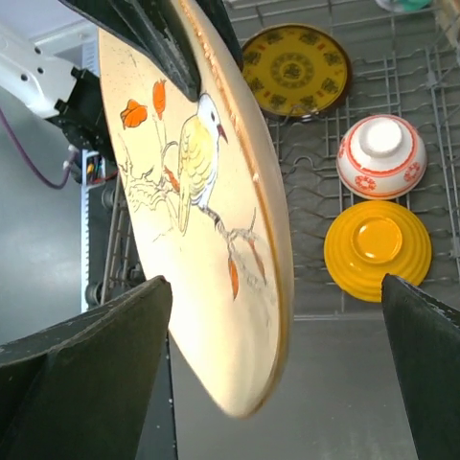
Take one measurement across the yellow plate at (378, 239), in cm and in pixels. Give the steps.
Actual size ≈ 12.2 cm
Edge pixels: (328, 270), (424, 228)
Size in the image = sqrt((424 - 328)^2 + (270 - 228)^2) = 105 px
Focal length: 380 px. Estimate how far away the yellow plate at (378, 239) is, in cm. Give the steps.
Depth = focal length * actual size / size in the image = 380 * 12.2 / 105 = 44.2 cm
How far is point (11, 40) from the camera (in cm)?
39.9
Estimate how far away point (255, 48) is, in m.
0.451
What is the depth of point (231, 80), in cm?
10.2
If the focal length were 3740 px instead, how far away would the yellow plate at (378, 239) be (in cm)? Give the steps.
Depth = focal length * actual size / size in the image = 3740 * 12.2 / 105 = 434.6 cm
